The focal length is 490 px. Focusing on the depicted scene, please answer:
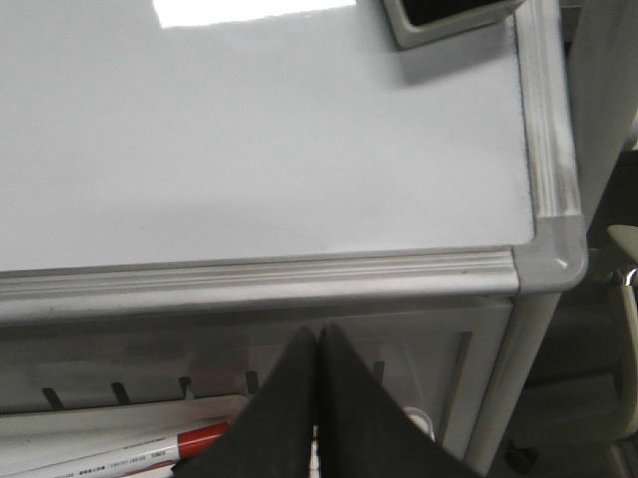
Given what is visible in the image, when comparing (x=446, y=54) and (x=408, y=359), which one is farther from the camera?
(x=408, y=359)

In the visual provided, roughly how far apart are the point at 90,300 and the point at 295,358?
0.13 m

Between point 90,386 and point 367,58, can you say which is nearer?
point 367,58

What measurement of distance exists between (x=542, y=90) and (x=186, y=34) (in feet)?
0.50

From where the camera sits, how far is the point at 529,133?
211 millimetres

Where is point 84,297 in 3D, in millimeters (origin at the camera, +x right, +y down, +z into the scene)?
(-94, 27, 194)

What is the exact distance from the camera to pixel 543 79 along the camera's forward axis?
8.35 inches

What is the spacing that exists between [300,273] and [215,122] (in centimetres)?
7.2

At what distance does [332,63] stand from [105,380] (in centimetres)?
22.8

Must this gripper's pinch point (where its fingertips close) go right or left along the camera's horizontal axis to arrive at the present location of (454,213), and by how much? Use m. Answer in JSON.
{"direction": "right", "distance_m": 0.055}

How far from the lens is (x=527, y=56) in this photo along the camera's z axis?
0.21 meters

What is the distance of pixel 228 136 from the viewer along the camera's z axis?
0.20 m

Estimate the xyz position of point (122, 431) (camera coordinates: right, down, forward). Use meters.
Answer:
(-0.126, 0.127, 0.309)

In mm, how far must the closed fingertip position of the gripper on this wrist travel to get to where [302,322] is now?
148

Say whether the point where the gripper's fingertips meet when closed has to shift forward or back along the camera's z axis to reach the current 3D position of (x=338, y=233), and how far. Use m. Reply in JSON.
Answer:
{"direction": "forward", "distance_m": 0.087}

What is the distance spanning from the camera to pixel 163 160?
202 mm

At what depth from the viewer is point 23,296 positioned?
19.2cm

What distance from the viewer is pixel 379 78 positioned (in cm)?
21.1

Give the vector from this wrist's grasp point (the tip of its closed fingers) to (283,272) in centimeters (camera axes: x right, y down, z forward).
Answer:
(-1.7, -1.4, 8.4)

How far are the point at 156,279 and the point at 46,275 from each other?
4.2 cm

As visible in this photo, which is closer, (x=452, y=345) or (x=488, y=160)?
(x=488, y=160)

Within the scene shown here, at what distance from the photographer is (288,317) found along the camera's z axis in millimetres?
250

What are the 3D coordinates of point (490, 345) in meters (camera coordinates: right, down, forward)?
(0.097, 0.067, 0.282)

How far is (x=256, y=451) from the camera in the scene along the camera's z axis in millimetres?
66
